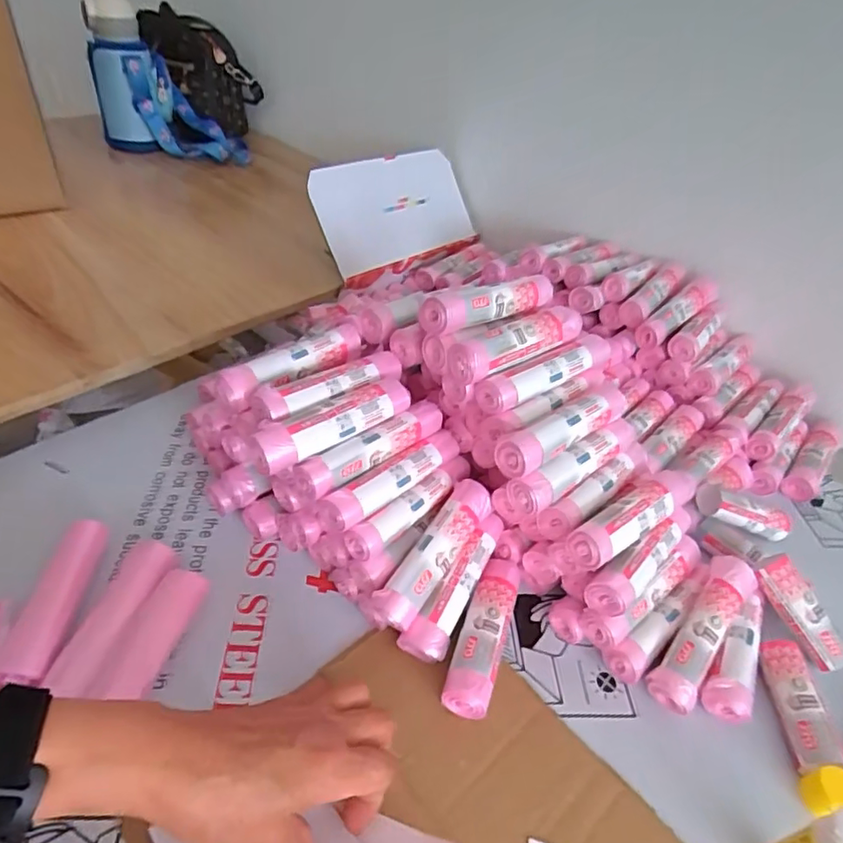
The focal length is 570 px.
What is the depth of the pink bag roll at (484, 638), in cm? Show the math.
Edge pixels: (502, 559), (461, 718)
Real span ≈ 11.7 cm
Span in pixels = √((502 − 461)² + (718 − 559)²) = 164 px
Distance = focal length × real span ÷ span in pixels = 570 × 11.7 ÷ 164 = 40.7 cm
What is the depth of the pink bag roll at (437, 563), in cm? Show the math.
Edge pixels: (484, 486), (380, 624)
Real span ≈ 12.4 cm
Span in pixels = √((484 − 380)² + (624 − 486)²) = 173 px
Distance = focal length × real span ÷ span in pixels = 570 × 12.4 ÷ 173 = 40.9 cm
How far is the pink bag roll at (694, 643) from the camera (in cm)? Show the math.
Edge pixels: (740, 560), (663, 705)
Real span ≈ 11.7 cm
Span in pixels = √((740 − 663)² + (705 − 560)²) = 164 px
Distance = focal length × real span ÷ span in pixels = 570 × 11.7 ÷ 164 = 40.7 cm
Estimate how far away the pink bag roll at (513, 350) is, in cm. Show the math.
Edge pixels: (445, 371), (581, 316)
Real span ≈ 10.8 cm
Span in pixels = √((581 − 445)² + (371 − 316)²) = 147 px
Distance = focal length × real span ÷ span in pixels = 570 × 10.8 ÷ 147 = 41.9 cm
